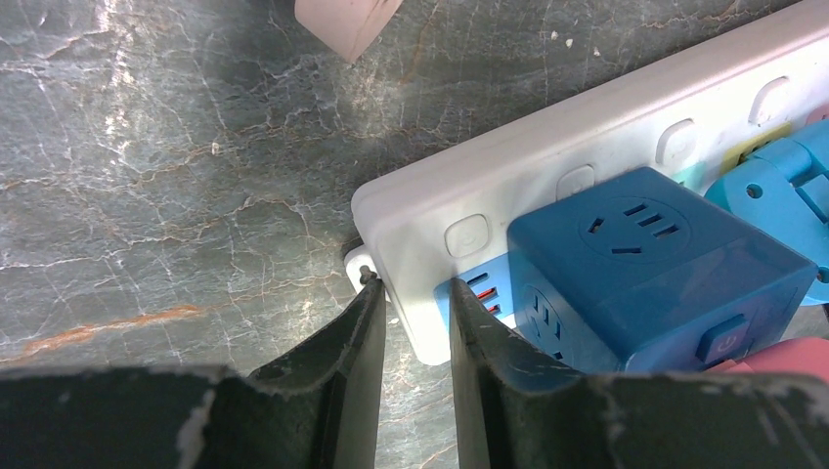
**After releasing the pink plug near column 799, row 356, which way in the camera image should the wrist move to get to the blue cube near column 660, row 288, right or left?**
left

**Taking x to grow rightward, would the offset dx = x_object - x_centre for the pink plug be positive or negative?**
positive

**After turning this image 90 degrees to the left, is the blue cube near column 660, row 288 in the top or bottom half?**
top

